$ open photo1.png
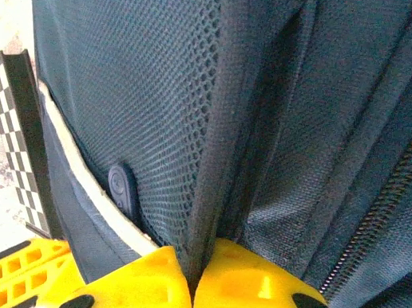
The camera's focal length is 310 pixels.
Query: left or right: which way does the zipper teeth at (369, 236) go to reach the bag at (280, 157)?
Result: Left.
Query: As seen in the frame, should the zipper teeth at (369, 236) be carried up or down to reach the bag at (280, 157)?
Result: Up.
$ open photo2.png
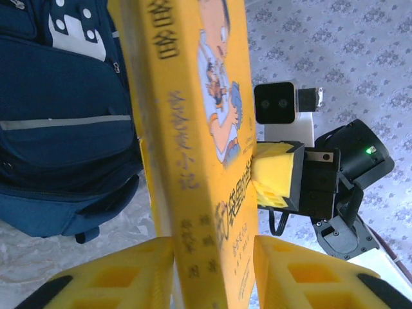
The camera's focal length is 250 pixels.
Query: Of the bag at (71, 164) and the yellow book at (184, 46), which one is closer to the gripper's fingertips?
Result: The yellow book.
